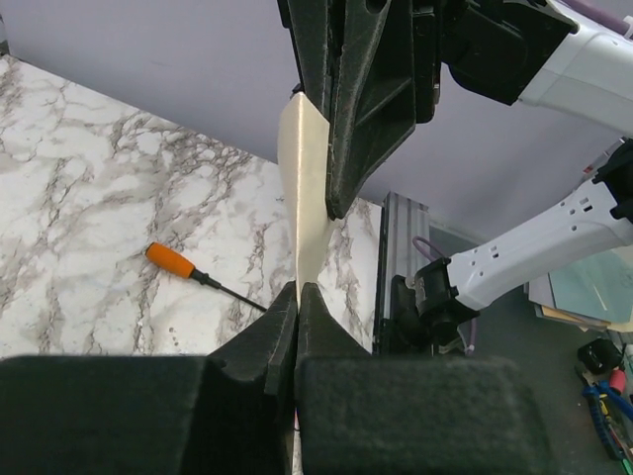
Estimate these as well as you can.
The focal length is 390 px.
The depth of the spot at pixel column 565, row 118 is 62.4 centimeters.
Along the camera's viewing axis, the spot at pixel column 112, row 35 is 63.5 centimeters out.
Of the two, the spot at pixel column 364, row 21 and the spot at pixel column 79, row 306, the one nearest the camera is the spot at pixel column 364, row 21.
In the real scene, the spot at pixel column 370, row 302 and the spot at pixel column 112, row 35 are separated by 61.1 centimeters, point to point.
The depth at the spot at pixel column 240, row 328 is 51.6 centimeters.
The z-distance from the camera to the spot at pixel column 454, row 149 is 70.1 centimeters.
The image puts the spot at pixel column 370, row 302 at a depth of 62.4 centimeters.
